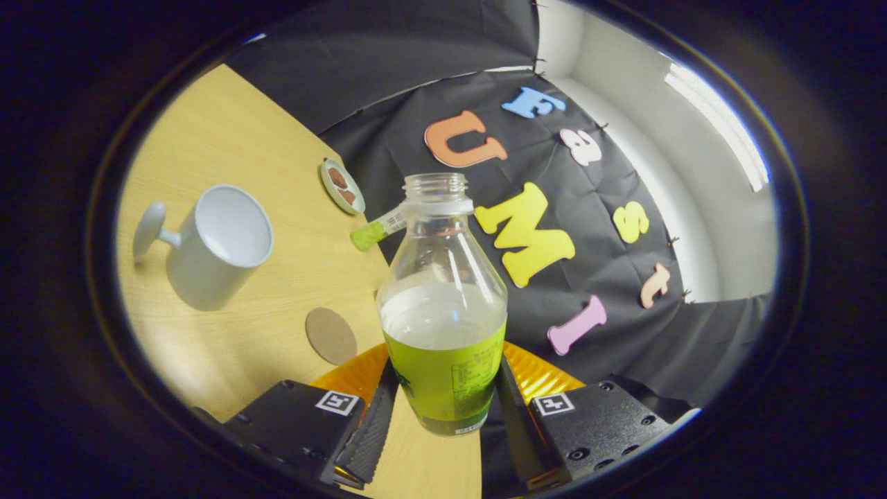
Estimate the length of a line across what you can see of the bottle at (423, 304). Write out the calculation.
Actual size ≈ 6.2 cm
Opposite edges: (377, 304), (506, 304)
Size in the image = 506 − 377 = 129 px
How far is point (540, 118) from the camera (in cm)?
80.9
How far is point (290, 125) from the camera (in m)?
0.46
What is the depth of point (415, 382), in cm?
10.0
